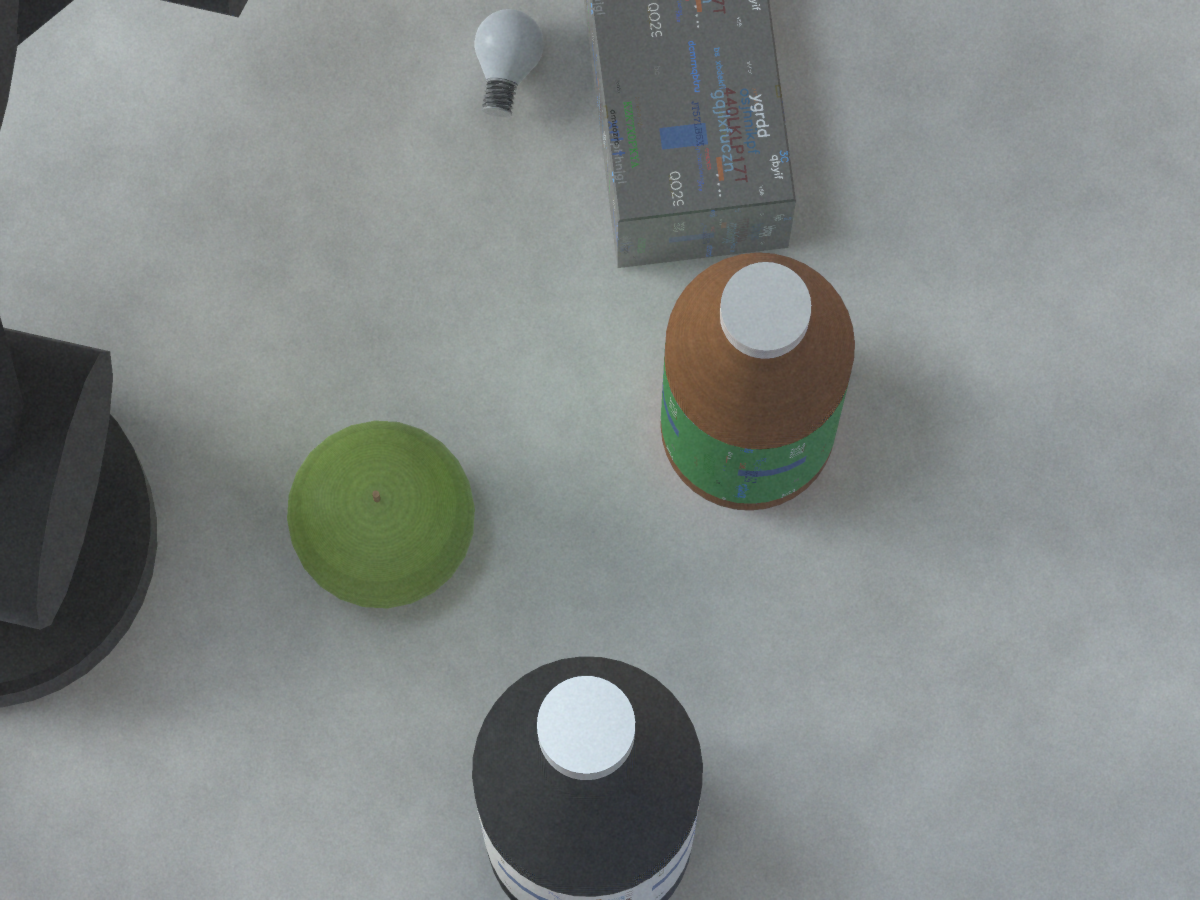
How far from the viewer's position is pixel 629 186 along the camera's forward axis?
5.676 ft

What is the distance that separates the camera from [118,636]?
1.762 m

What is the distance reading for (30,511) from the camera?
156.9 centimetres

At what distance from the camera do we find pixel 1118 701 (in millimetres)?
1770

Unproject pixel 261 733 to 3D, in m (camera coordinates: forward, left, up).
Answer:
(1.768, 0.125, -0.104)

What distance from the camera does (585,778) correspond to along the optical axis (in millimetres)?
1475

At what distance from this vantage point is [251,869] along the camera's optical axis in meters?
1.759

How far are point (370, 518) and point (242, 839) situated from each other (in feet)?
0.441

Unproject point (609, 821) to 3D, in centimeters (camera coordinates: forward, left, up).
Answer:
(153.8, -0.3, -11.9)

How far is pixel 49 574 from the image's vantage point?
1.600 m

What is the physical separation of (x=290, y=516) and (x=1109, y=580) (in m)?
0.304

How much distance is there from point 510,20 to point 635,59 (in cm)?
7.4

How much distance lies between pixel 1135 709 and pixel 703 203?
9.74 inches

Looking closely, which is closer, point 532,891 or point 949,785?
point 532,891

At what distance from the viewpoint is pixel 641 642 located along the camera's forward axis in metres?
1.774

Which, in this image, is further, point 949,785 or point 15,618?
point 949,785
